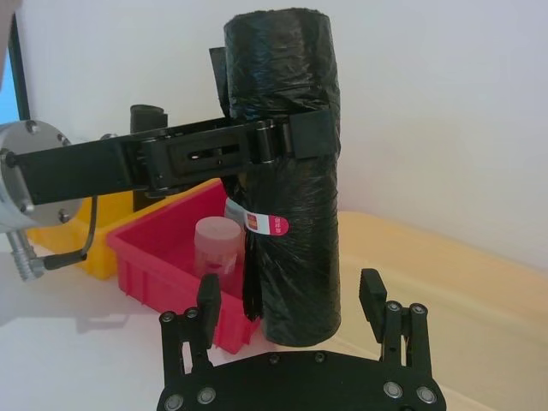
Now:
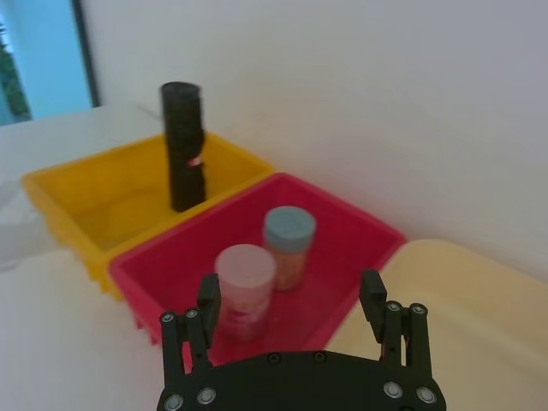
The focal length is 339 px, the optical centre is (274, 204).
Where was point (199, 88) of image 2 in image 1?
[161, 108]
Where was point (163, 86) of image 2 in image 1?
[131, 107]
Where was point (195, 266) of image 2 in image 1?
[167, 249]
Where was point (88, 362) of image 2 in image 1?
[88, 321]
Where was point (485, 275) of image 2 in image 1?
[385, 232]
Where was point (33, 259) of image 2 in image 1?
[12, 256]
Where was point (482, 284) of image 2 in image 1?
[384, 240]
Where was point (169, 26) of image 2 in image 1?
[119, 66]
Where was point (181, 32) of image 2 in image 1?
[131, 71]
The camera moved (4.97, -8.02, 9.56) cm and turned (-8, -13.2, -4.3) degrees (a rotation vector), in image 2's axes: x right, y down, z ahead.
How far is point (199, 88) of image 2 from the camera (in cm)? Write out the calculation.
In image 1: (161, 108)
Lens distortion: small
Corrected for the turn = (161, 108) rotated by (8, 13.2, 4.3) degrees = (249, 55)
Shift in x = 249 - 199 = 50 px
Pixels from centre = 249 - 274 = -25 px
Depth = (focal length · move right - pixels from centre · move ahead) / shift = (339 · 4.97 - (-25) · 9.56) / 50 = (1684.83 - (-239)) / 50 = 1923.83 / 50 = 38.5 cm
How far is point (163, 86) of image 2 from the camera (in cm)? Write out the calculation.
In image 1: (131, 107)
Lens distortion: small
Corrected for the turn = (131, 107) rotated by (8, 13.2, 4.3) degrees = (221, 54)
Shift in x = 221 - 163 = 58 px
Pixels from centre = 221 - 274 = -53 px
Depth = (focal length · move right - pixels from centre · move ahead) / shift = (339 · 4.97 - (-53) · 9.56) / 58 = (1684.83 - (-506.68)) / 58 = 2191.51 / 58 = 37.8 cm
